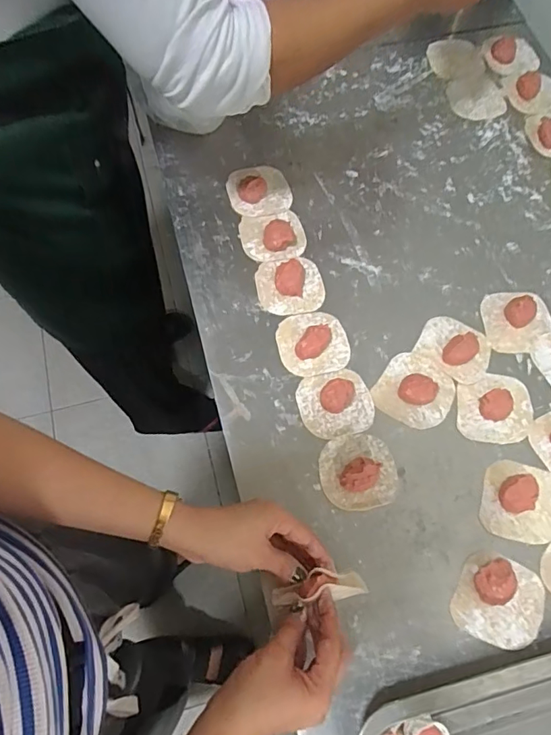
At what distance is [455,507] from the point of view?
482 millimetres

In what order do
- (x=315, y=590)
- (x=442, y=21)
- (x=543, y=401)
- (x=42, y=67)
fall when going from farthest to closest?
(x=442, y=21)
(x=543, y=401)
(x=42, y=67)
(x=315, y=590)

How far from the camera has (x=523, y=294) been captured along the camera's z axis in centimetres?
56.8

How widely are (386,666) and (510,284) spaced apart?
441 mm

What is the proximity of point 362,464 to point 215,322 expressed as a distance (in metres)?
0.230

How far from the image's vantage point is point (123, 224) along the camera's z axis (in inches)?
25.95

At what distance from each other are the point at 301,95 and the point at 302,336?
0.369 metres

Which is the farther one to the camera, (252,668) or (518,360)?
(518,360)

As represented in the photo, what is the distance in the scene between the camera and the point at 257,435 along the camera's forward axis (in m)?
0.505

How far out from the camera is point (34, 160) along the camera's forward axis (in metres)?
0.538

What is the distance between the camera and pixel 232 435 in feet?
1.654

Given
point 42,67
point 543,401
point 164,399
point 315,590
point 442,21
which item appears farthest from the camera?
point 164,399

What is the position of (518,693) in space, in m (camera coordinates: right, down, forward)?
(0.218, 0.293, 0.423)

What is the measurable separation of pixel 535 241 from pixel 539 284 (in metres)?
0.061

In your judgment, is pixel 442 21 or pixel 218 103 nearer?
pixel 218 103

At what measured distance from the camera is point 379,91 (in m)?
0.694

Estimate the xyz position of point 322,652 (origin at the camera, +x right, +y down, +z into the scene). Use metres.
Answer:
(0.037, 0.221, 0.365)

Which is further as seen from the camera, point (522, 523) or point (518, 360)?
point (518, 360)

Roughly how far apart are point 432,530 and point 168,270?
1.068 m

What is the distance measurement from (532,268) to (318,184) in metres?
0.286

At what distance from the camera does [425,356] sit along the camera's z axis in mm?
541

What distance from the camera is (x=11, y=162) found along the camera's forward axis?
527 millimetres

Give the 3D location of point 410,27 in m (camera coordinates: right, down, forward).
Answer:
(0.201, -0.503, 0.734)
